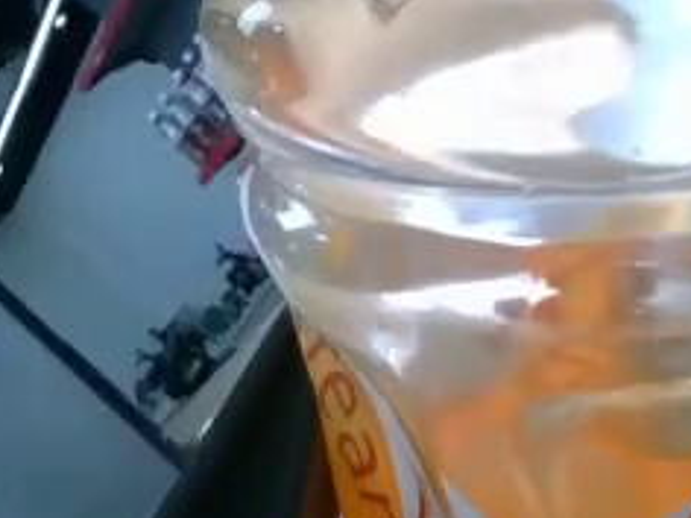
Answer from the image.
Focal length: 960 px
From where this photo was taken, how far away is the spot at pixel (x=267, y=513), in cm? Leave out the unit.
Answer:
8.9
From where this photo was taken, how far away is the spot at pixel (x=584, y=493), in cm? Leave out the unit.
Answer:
8.0
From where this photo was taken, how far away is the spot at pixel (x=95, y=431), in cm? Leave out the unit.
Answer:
71.3
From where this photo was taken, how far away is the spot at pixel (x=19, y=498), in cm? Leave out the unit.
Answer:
76.8
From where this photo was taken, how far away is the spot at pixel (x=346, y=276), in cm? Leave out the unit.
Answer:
8.4
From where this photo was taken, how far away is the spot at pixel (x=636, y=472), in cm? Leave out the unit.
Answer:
7.8
